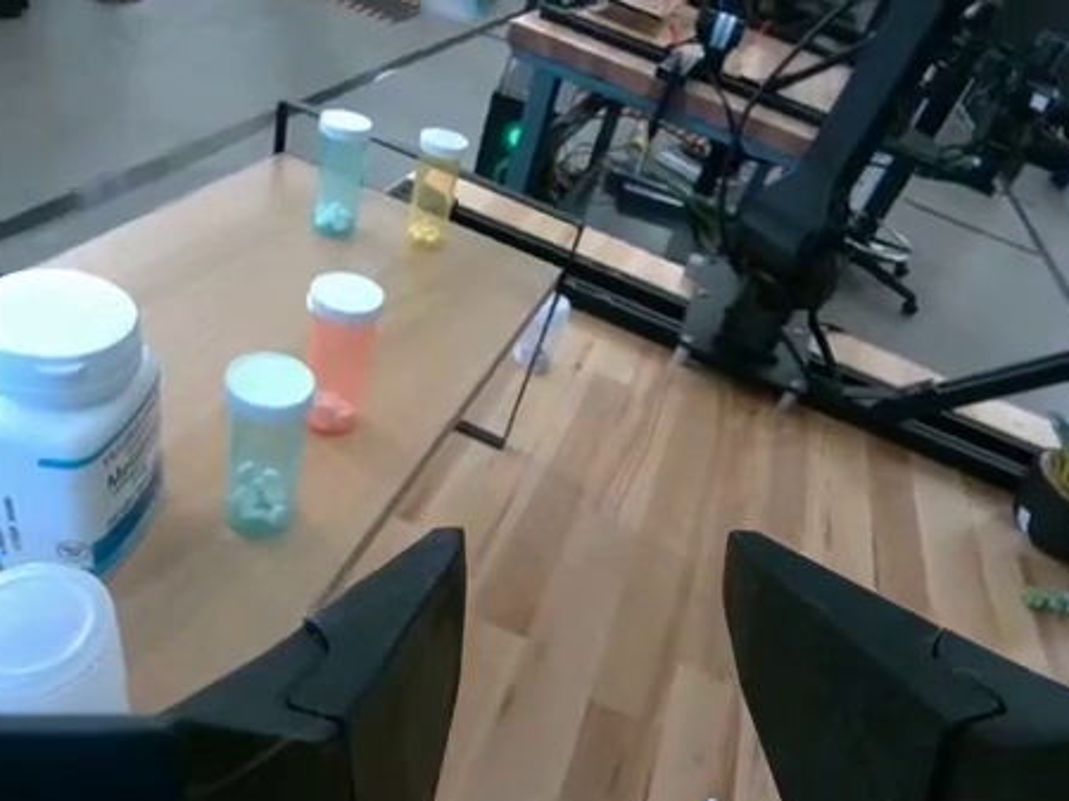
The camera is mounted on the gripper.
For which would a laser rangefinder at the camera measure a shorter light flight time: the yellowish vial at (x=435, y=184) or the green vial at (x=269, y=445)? the green vial
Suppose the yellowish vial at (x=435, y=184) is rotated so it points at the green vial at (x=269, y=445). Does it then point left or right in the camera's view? left
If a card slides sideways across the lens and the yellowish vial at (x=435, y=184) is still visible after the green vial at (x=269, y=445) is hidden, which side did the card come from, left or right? left
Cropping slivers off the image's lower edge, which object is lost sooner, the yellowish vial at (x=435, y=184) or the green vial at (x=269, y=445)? the green vial
